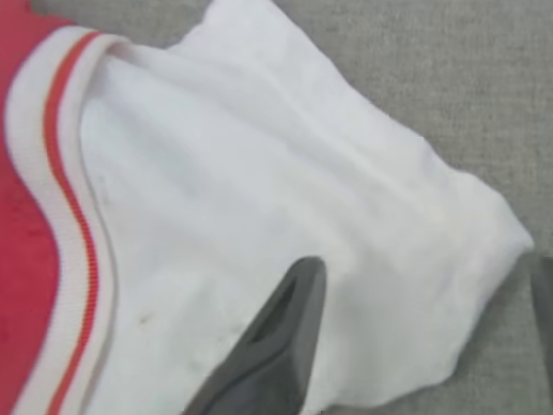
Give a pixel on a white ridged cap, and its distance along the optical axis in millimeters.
not in this picture
